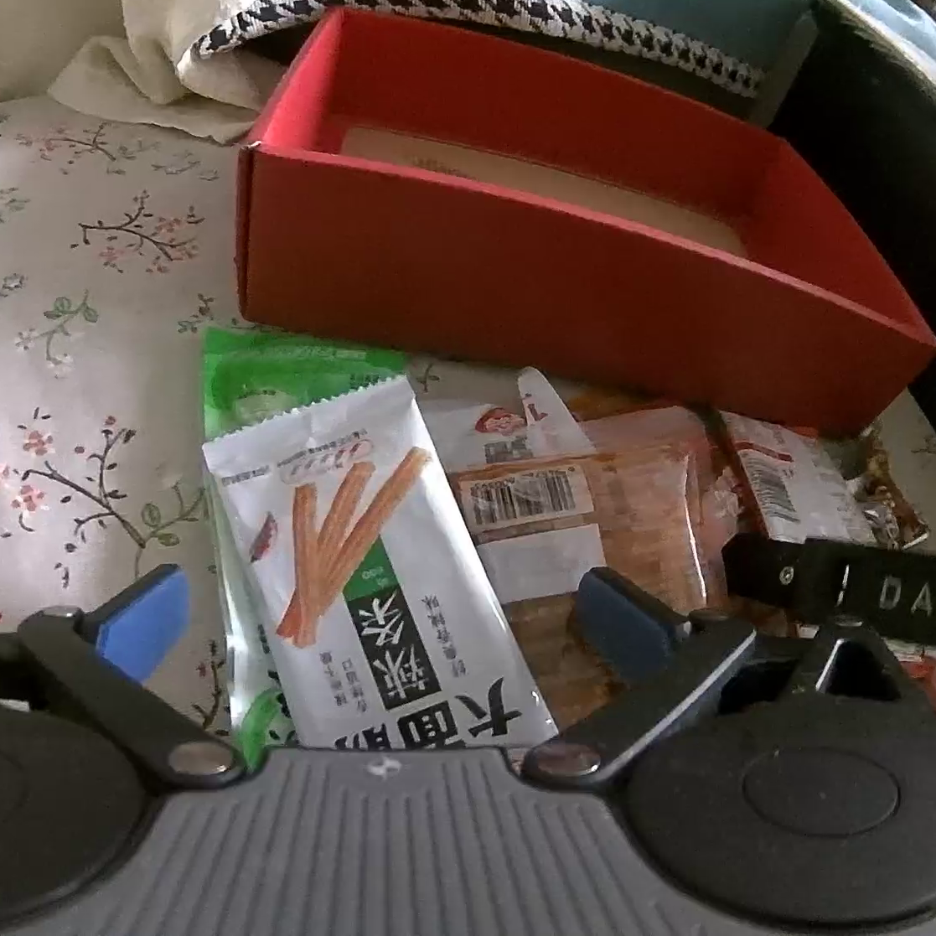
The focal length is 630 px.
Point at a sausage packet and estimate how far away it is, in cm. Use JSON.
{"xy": [394, 646], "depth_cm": 15.1}
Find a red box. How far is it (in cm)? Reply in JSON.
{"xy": [771, 309], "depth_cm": 19.0}
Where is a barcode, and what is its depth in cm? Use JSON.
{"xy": [771, 491], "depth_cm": 19.1}
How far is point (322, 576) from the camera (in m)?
0.16
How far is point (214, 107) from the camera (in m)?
0.28
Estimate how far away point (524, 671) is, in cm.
14.1
